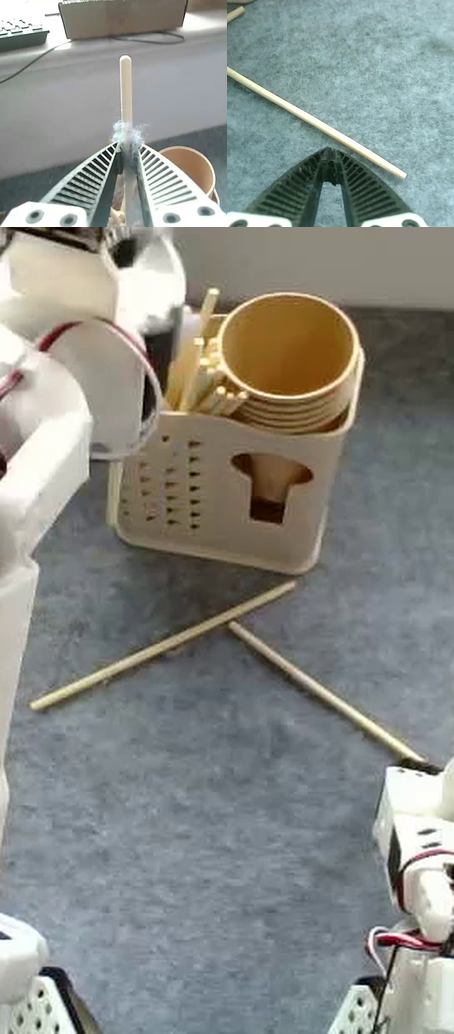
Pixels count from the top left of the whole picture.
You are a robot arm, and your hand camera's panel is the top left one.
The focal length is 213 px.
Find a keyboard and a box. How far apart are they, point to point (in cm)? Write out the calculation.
Keyboard: pixel (8, 32), depth ≈ 29.4 cm
Box: pixel (122, 16), depth ≈ 30.8 cm
Offset across the image ≈ 15.9 cm
Depth offset = 30.8 − 29.4 = 1.4 cm
Total distance = √(offset across the image² + depth offset²) = √(15.9² + 1.4²) = 16.0 cm
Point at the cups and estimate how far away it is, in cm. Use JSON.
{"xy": [191, 166], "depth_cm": 26.9}
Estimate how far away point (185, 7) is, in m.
0.318
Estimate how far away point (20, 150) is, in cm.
44.2
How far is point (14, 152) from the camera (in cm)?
44.2
